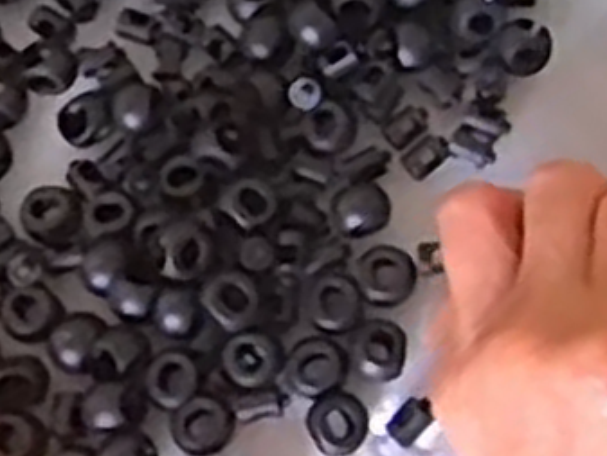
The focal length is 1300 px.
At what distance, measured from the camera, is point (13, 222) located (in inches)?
16.06

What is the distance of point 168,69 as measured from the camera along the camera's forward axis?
0.414 metres

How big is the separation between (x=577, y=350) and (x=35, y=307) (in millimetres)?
169

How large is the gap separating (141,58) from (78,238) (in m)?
0.061

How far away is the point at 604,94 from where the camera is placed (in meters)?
0.399

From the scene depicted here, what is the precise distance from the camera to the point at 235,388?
0.383 meters

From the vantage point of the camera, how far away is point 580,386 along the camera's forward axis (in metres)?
0.306

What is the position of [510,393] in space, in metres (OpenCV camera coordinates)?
(0.051, 0.041, 0.322)

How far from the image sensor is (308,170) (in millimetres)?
396

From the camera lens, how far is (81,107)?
0.402 m

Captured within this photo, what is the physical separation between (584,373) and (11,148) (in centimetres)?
20.0

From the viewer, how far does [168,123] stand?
409mm

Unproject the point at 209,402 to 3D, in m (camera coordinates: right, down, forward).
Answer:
(-0.026, 0.049, 0.380)

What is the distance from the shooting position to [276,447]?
38.6 cm

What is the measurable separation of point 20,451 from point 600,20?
215 millimetres

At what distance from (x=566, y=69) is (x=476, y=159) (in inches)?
1.70

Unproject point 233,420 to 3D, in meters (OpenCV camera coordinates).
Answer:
(-0.020, 0.055, 0.383)

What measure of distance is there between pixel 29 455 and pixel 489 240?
144 mm
